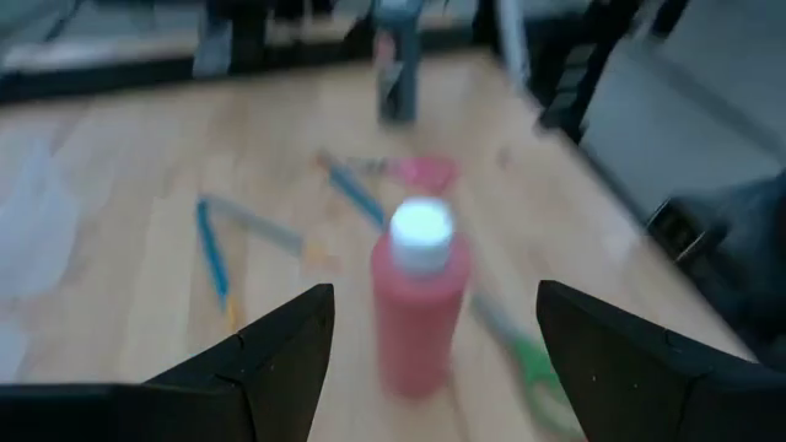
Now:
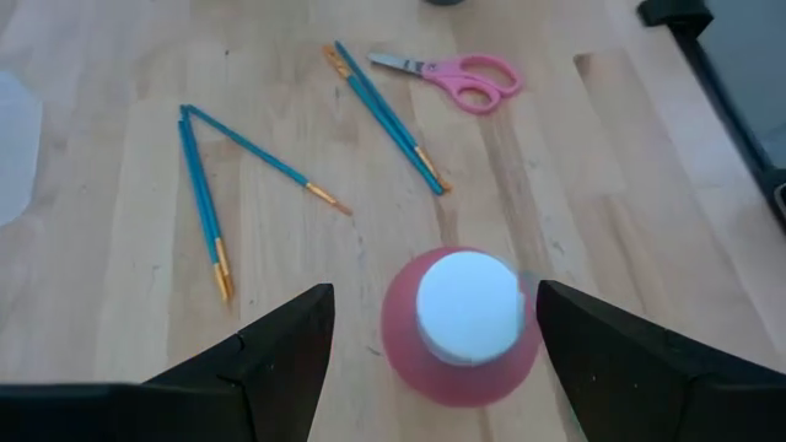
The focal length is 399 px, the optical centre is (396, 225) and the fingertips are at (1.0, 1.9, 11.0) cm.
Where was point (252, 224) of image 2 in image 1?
[256, 282]
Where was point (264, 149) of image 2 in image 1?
[266, 227]
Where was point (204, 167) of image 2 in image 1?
[217, 241]
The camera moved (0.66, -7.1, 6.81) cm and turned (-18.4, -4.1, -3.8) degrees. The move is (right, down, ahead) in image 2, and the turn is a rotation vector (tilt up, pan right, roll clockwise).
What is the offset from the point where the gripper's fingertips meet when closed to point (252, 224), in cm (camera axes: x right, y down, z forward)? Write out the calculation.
Same point in image 1: (256, 282)
Lens distortion: small
Without the rotation = (256, 282) rotated by (18.4, 4.1, 3.8) degrees = (287, 144)
Parallax in y = 144 - 224 = -80 px
Pixels from centre = 144 - 225 = -81 px
Depth = (focal length * move down - pixels from centre * move ahead) / parallax = (399 * (-7.1) - (-81) * 6.81) / (-80) = (-2832.9 - (-551.61)) / (-80) = -2281.29 / (-80) = 28.5 cm
Right of the camera = (x - centre x) * depth / focal length = (252 - 396) * 28.5 / 399 = -10.3 cm
Down from the camera = (y - centre y) * depth / focal length = (224 - 225) * 28.5 / 399 = -0.1 cm
Offset = (right, down, depth) - fingertips = (-10.3, -0.1, 28.5) - (1.0, 1.9, 11.0) = (-11.3, -2.0, 17.5) cm
If I closed now, would that point be between the fingertips? no
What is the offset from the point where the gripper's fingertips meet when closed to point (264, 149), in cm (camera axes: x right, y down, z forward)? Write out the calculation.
Same point in image 1: (266, 227)
Lens distortion: small
Without the rotation = (266, 227) rotated by (18.4, 4.1, 3.8) degrees = (295, 88)
Parallax in y = 88 - 149 = -61 px
Pixels from centre = 88 - 225 = -137 px
Depth = (focal length * move down - pixels from centre * move ahead) / parallax = (399 * (-7.1) - (-137) * 6.81) / (-61) = (-2832.9 - (-932.97)) / (-61) = -1899.93 / (-61) = 31.1 cm
Right of the camera = (x - centre x) * depth / focal length = (264 - 396) * 31.1 / 399 = -10.3 cm
Down from the camera = (y - centre y) * depth / focal length = (149 - 225) * 31.1 / 399 = -5.9 cm
Offset = (right, down, depth) - fingertips = (-10.3, -5.9, 31.1) - (1.0, 1.9, 11.0) = (-11.3, -7.8, 20.1) cm
If I closed now, would that point be between the fingertips? no
